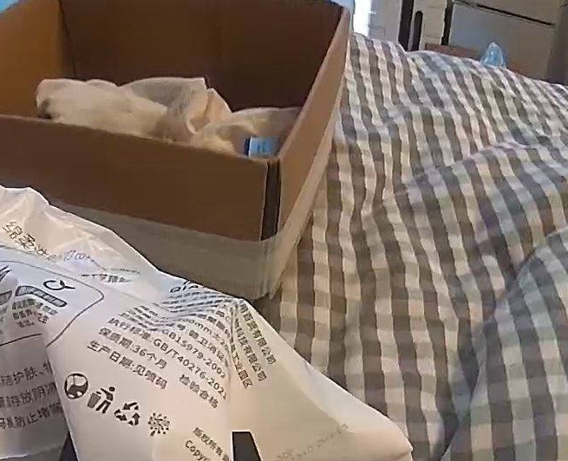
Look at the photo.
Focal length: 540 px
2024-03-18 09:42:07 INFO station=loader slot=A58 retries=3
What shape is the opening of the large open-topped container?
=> Its opening is rectangular.
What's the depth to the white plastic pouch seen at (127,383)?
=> 3.7 inches
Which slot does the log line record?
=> The log line records slot A58.
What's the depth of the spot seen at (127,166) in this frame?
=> 8.5 inches
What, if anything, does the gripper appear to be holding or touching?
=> The gripper can't be seen clearly, but it seems to be at or behind the white printed package in the foreground.
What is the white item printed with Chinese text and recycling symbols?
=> A plastic package
